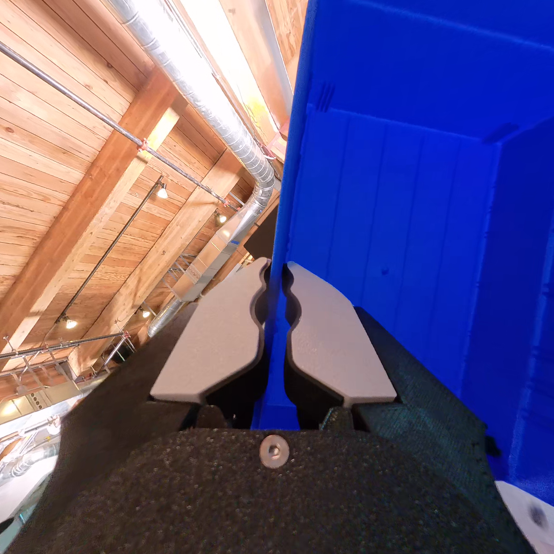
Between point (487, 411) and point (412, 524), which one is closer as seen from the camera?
point (412, 524)

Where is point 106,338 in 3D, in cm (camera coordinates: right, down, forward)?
(-261.3, 94.9, 379.3)

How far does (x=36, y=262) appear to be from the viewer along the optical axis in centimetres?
248.8

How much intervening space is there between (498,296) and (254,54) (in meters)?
2.68

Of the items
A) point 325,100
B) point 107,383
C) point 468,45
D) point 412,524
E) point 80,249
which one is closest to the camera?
point 412,524

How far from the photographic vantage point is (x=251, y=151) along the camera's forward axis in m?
2.51

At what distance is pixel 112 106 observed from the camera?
2114 mm

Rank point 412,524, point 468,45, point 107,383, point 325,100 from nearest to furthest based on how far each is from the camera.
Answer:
point 412,524 < point 107,383 < point 468,45 < point 325,100

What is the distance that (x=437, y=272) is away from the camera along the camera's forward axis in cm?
21.5

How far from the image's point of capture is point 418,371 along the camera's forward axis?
0.07 m

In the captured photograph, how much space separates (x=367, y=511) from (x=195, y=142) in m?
3.48

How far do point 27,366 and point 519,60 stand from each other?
4.99 metres

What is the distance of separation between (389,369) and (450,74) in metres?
0.21

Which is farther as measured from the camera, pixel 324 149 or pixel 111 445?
pixel 324 149

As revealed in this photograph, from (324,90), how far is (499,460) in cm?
31.5

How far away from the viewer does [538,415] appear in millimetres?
170

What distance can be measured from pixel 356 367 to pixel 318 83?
0.666 ft

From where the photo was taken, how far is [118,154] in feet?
7.34

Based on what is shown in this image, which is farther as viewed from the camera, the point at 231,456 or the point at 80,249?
the point at 80,249

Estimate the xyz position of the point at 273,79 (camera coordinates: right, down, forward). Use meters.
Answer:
(-0.034, -1.841, 2.345)

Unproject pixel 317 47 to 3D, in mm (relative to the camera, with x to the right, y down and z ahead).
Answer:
(26, -147, 162)

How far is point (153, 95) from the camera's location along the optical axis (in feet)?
6.96

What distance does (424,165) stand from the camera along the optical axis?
8.24 inches
